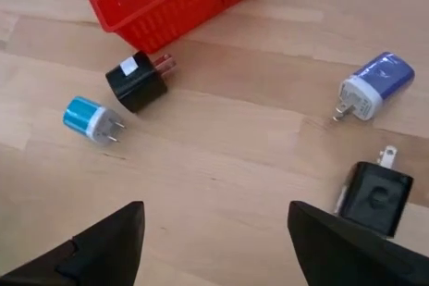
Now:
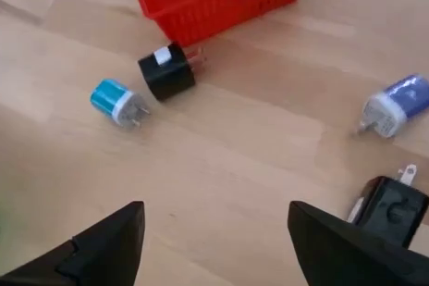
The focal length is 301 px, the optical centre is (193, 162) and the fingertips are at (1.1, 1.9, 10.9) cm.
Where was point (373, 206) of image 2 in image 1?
[355, 194]
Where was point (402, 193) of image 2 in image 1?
[383, 177]
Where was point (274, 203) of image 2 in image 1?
[262, 202]
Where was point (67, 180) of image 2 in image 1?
[53, 206]
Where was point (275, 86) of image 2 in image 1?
[248, 82]
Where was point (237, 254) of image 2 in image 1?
[232, 259]
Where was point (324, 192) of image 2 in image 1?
[308, 184]
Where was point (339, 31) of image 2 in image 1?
[307, 16]
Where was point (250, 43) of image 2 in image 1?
[217, 40]
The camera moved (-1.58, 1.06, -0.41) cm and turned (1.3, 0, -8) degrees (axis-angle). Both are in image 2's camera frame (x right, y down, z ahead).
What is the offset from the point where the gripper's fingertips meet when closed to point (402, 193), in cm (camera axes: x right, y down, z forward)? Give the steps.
In image 1: (383, 177)
Lens distortion: small
With the camera's turn undone = (383, 177) rotated by (-1.3, 0, 8) degrees = (379, 210)
Disparity in x = 379 - 402 = -23 px
Pixels from centre = 379 - 193 = 186 px
Depth = (focal length × move right - pixels from centre × move ahead) / disparity = (301 × (-1.58) - 186 × (-0.41)) / (-23) = (-475.58 - (-76.26)) / (-23) = -399.32 / (-23) = 17.4 cm
Right of the camera ≈ 12.3 cm
Down from the camera ≈ 1.8 cm
Offset = (right, down, depth) - fingertips = (12.3, 1.8, 17.4) - (1.1, 1.9, 10.9) = (11.2, -0.1, 6.5) cm
Between the fingers? no
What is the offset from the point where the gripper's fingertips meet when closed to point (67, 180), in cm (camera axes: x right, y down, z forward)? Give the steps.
In image 1: (53, 206)
Lens distortion: small
With the camera's turn undone = (53, 206) rotated by (-1.3, 0, 8) degrees = (47, 193)
Disparity in x = 47 - 67 = -20 px
Pixels from centre = 47 - 193 = -146 px
Depth = (focal length × move right - pixels from centre × move ahead) / disparity = (301 × (-1.58) - (-146) × (-0.41)) / (-20) = (-475.58 - 59.86) / (-20) = -535.44 / (-20) = 26.8 cm
Right of the camera = (x - centre x) × depth / focal length = (67 - 193) × 26.8 / 301 = -11.2 cm
Down from the camera = (y - centre y) × depth / focal length = (180 - 162) × 26.8 / 301 = 1.6 cm
Offset = (right, down, depth) - fingertips = (-11.2, 1.6, 26.8) - (1.1, 1.9, 10.9) = (-12.3, -0.3, 15.9) cm
Between the fingers? no
